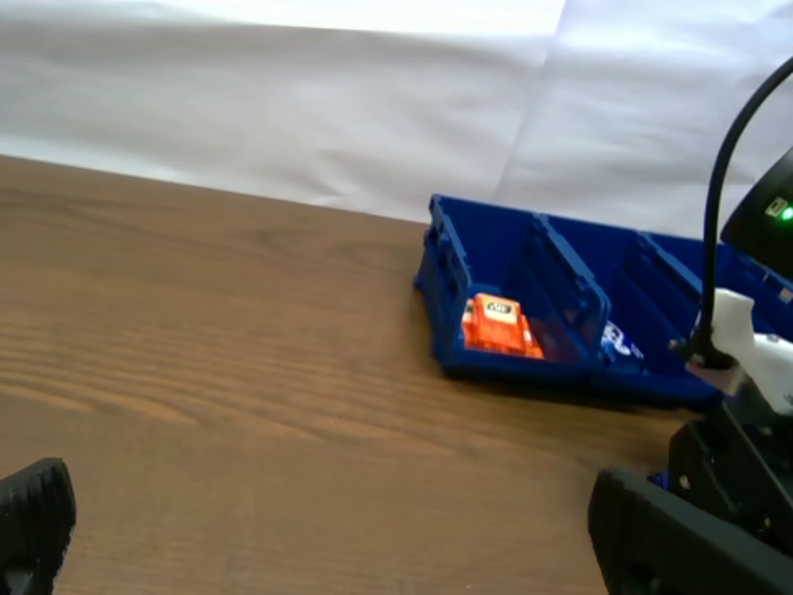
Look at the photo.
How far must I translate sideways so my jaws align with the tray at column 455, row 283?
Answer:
7.7 cm to the right.
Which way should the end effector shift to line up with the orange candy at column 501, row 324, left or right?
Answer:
Right.
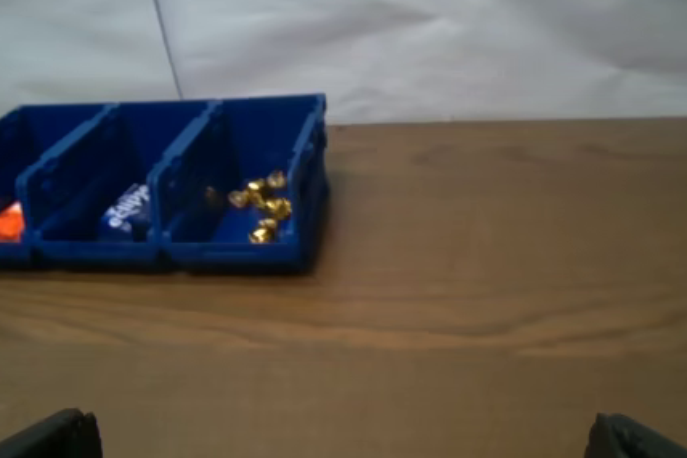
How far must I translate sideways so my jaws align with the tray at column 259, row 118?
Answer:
8.6 cm to the left.
